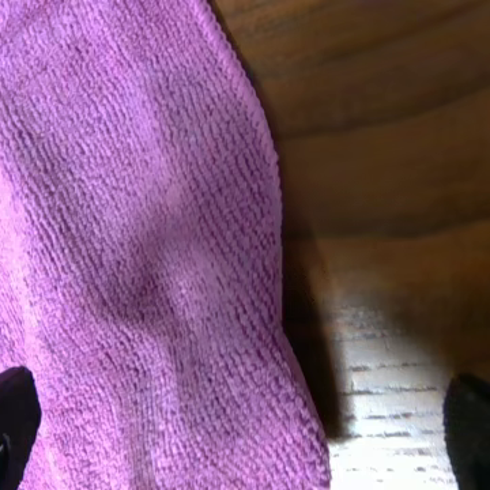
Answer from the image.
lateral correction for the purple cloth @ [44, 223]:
left
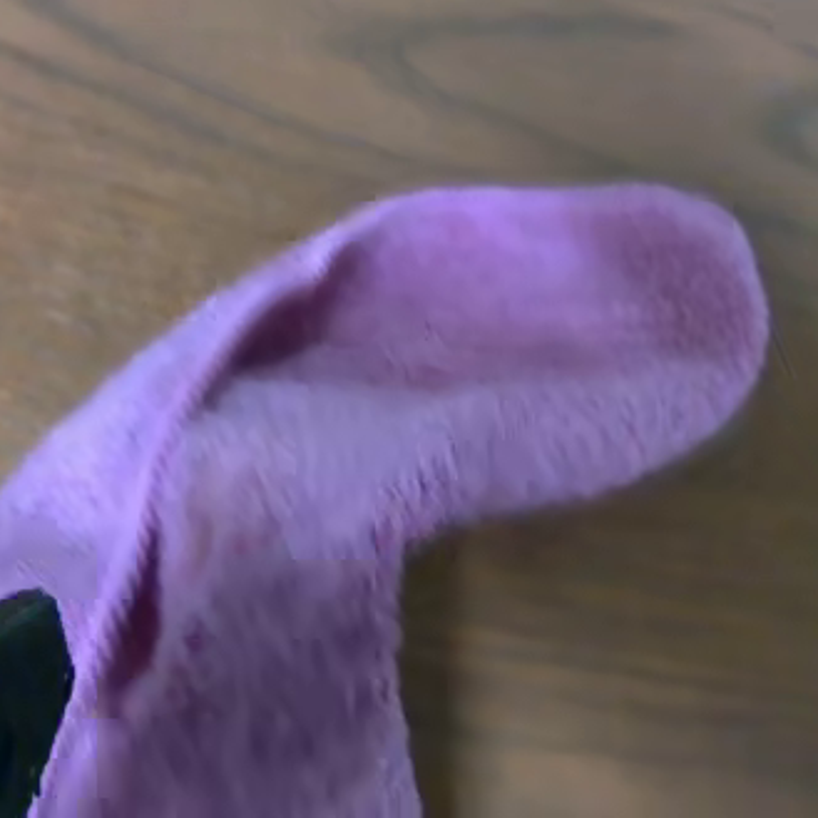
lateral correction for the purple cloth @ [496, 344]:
right
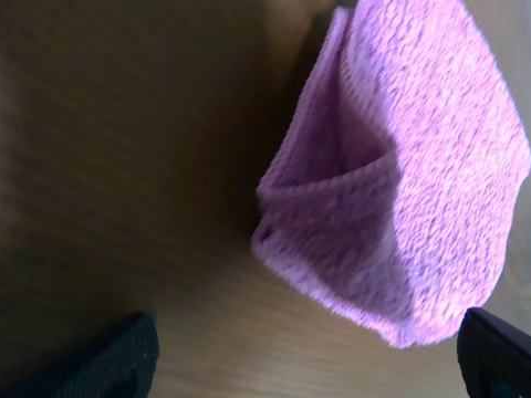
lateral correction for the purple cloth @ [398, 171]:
right
